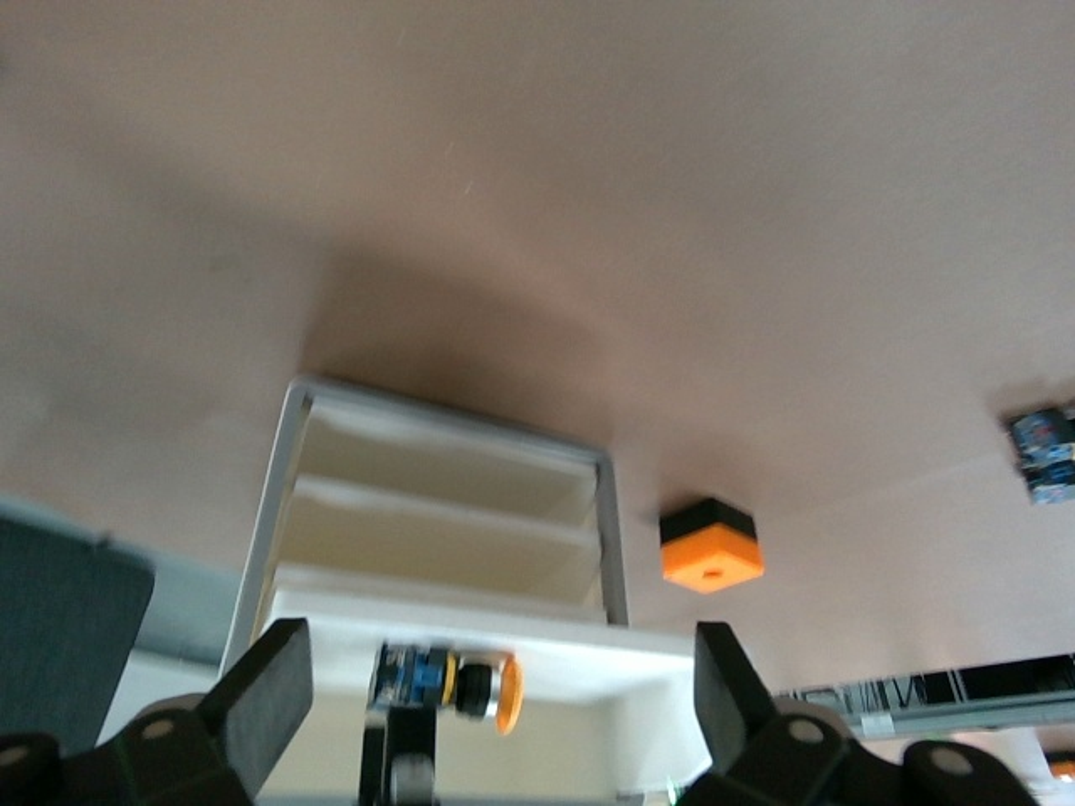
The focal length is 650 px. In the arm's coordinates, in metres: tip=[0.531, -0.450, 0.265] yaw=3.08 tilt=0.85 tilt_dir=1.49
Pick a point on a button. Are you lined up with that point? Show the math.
Button: at (449, 685)
Spot straight below the gripper: (530, 96)
Error right in the image ≈ -0.048 m
Error up in the image ≈ -0.229 m
Image right, in the arm's axes = (cos(yaw), sin(yaw)) = (cos(3.08), sin(3.08)) = (-0.998, 0.062)
Image up, in the arm's axes = (-sin(yaw), cos(yaw)) = (-0.062, -0.998)
Move = error right · image right + error up · image up = -0.048 · (-0.998, 0.062) + (-0.229) · (-0.062, -0.998) = (0.062, 0.226) m
New position = tip + move = (0.531, -0.450) + (0.062, 0.226) = (0.593, -0.224) m
Distance to move = √(0.062² + 0.226²) = 0.234 m
Lined up (within 0.02 m)? 0.234 ≥ 0.02, so no
